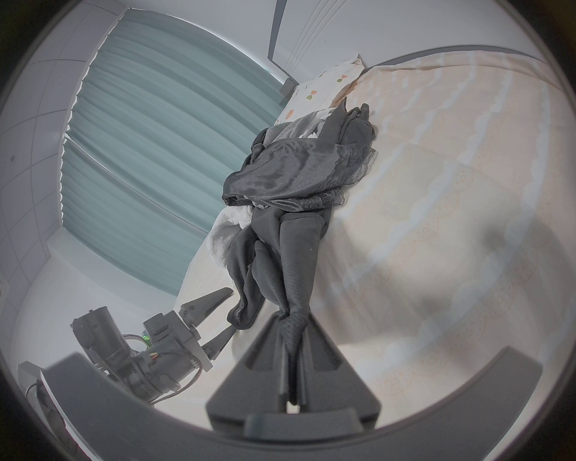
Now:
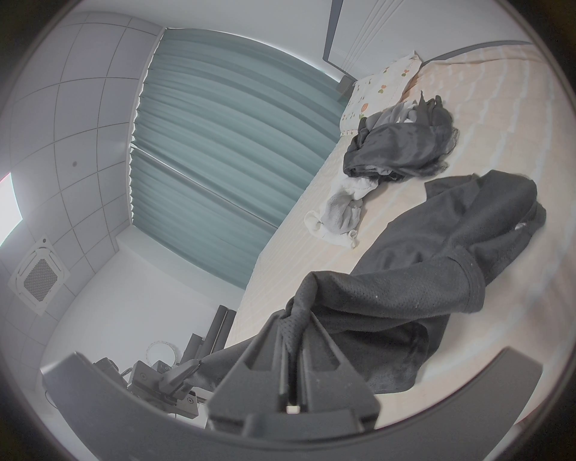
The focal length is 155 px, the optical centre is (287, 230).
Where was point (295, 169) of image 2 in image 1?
[227, 172]
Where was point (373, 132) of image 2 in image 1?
[269, 149]
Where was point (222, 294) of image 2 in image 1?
[154, 302]
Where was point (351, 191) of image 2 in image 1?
[235, 222]
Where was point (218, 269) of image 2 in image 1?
[151, 278]
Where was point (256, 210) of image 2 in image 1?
[186, 214]
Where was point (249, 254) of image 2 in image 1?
[182, 261]
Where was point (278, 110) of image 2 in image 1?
[215, 108]
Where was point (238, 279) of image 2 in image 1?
[172, 287]
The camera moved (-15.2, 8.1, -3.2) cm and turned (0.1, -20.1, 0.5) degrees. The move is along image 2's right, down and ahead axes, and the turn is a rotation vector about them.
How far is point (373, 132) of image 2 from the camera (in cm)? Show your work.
Same point in image 1: (269, 149)
Lens distortion: too large to triangulate
Estimated depth ≈ 30.8 cm
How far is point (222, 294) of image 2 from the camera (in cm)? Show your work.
Same point in image 1: (154, 302)
Lens distortion: too large to triangulate
Estimated depth ≈ 260.6 cm
